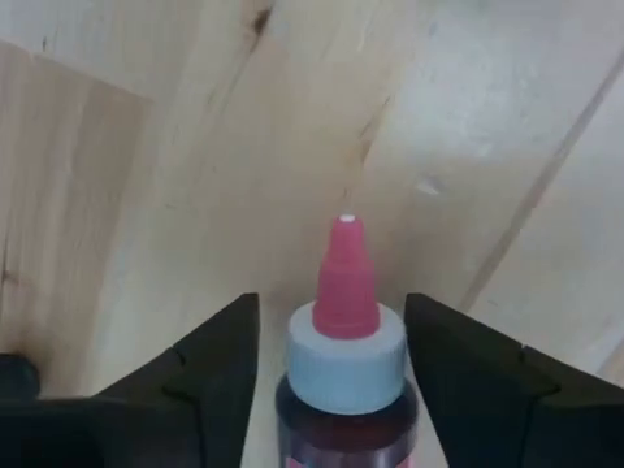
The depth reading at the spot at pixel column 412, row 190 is 10.4 cm.
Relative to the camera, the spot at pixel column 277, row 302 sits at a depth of 11.4 cm.
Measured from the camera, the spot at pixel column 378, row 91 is 9.6 cm away.
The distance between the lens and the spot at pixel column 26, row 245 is 10.7 cm.
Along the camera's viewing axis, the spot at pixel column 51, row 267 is 11.0 cm out.
